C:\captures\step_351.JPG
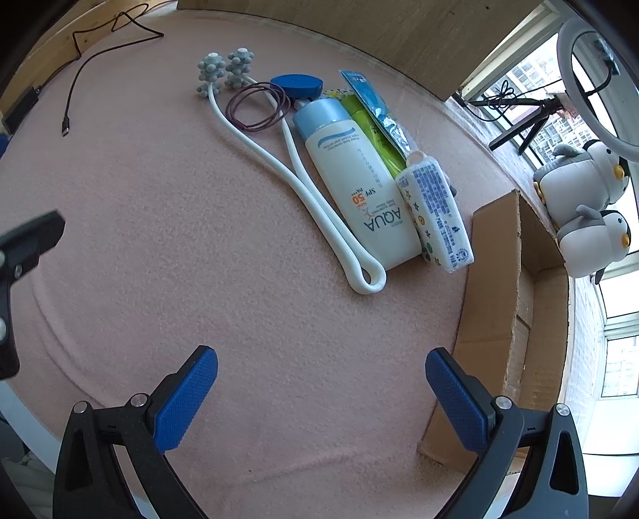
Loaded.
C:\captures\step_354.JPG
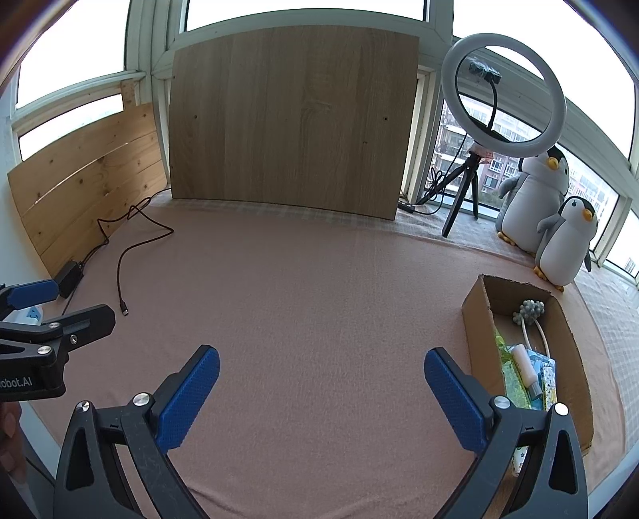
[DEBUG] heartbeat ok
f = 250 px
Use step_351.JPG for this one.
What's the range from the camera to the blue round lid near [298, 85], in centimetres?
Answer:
Approx. 17.0 cm
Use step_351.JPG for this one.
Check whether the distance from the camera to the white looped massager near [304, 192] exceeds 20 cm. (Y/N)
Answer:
N
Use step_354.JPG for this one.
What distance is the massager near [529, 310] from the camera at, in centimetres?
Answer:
Approx. 26.7 cm
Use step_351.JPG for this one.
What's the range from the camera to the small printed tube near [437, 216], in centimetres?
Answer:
Approx. 14.2 cm
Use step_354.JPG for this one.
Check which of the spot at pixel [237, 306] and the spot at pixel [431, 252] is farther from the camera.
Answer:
The spot at pixel [431, 252]
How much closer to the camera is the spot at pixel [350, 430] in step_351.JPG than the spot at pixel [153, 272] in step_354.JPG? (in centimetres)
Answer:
19.6 cm
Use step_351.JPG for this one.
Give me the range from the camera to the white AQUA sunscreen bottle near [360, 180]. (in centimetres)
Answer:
Approx. 15.8 cm
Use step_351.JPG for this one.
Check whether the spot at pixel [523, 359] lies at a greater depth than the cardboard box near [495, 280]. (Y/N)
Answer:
Y
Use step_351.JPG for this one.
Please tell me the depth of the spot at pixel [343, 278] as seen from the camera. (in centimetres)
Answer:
Approx. 16.8 cm
